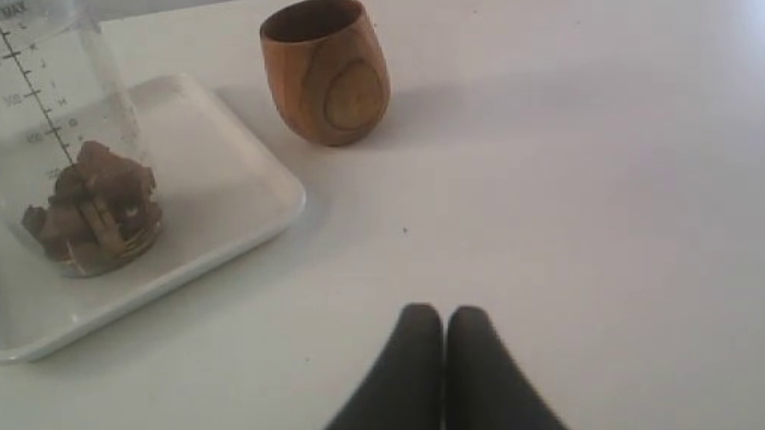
(1) To set a cup at the far left of the pair in the image, next to which object should it go, the measuring cup @ x=45, y=109 or the wooden cup @ x=326, y=68?
Solution: The measuring cup.
(2) If the wooden cup @ x=326, y=68 and the measuring cup @ x=45, y=109 traded places in a tray, with the measuring cup @ x=45, y=109 moving to where the wooden cup @ x=326, y=68 is, which way in the image would the measuring cup @ x=45, y=109 move, left or right?
Solution: Right.
(3) For someone facing the lens head-on, which arm, left or right, would have to reach across their body to touch the tray @ x=209, y=200?
Solution: Left.
